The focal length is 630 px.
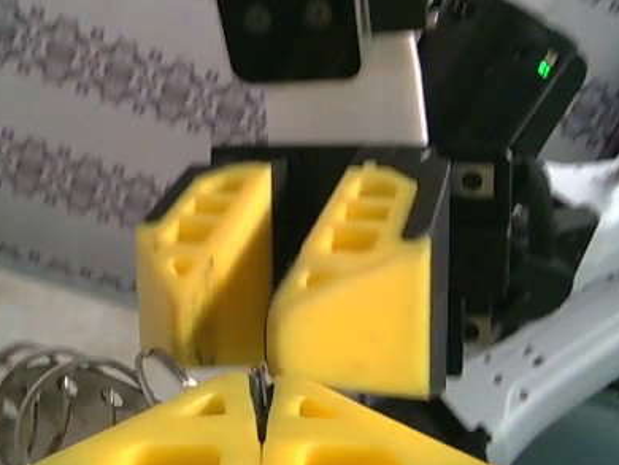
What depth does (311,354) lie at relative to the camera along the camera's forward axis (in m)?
0.120

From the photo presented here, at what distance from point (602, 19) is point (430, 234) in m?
0.620

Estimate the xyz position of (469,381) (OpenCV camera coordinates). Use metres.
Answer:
(0.103, 0.097, 0.425)

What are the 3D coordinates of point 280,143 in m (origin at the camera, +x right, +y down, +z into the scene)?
(-0.009, -0.028, 0.194)

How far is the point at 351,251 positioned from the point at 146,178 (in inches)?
21.91

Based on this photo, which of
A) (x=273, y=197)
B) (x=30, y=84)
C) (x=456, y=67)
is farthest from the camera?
(x=30, y=84)

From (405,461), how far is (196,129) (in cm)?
60.0

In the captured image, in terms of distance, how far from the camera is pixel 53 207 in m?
0.663

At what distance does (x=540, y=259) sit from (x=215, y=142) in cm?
42.8

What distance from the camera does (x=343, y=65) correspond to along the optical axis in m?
0.181

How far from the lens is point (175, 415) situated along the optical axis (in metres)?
0.079

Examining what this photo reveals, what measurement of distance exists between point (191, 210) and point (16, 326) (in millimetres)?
456

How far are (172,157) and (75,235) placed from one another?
146 mm

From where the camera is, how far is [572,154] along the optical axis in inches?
28.15

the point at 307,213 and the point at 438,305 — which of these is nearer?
the point at 438,305

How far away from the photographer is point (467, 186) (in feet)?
0.628

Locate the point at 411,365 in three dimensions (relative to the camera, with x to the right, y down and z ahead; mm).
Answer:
(20, 27, 130)

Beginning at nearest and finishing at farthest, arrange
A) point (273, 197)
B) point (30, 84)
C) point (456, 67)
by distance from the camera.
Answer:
point (273, 197) < point (456, 67) < point (30, 84)

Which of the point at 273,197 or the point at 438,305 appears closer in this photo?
the point at 438,305

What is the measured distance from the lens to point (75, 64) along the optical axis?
1.951 feet

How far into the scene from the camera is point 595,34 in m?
0.651

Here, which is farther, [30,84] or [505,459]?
[30,84]

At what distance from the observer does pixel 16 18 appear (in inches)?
22.31
